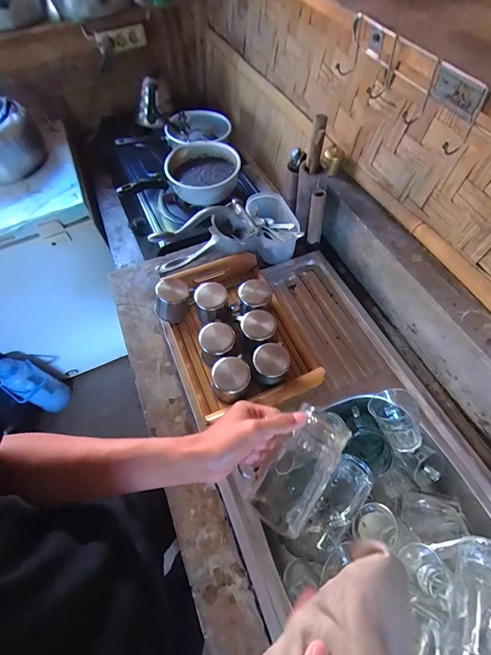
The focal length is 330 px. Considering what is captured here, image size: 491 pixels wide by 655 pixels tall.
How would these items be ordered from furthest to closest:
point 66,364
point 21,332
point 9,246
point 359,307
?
point 66,364 → point 21,332 → point 9,246 → point 359,307

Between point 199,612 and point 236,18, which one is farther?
point 236,18

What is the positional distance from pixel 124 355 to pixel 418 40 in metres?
1.541

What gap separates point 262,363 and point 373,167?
1.571 feet

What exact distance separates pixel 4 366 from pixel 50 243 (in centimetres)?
59.9

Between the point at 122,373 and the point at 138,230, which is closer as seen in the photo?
the point at 138,230

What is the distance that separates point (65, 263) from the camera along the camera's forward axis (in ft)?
3.591

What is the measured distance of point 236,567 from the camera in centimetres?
47.0

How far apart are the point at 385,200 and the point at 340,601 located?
26.61 inches

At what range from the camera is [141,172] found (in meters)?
1.011

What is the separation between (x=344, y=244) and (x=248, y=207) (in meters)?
0.250

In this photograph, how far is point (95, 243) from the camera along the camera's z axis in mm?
1062

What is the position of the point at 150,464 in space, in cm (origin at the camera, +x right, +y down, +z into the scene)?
(-10.3, 14.8, 35.4)

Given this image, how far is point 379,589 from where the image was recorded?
0.284 m

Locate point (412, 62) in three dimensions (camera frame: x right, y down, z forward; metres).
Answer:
(0.180, -0.286, 0.352)

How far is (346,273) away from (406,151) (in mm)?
257

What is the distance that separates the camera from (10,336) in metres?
1.242

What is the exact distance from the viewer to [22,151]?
1.006 meters

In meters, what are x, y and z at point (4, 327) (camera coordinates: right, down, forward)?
(-0.887, -0.001, 1.204)

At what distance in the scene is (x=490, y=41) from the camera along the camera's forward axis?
319mm

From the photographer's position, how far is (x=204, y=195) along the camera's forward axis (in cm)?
87.3

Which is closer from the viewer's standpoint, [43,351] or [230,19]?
[230,19]

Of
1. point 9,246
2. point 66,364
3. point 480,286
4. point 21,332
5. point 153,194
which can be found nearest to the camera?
point 480,286
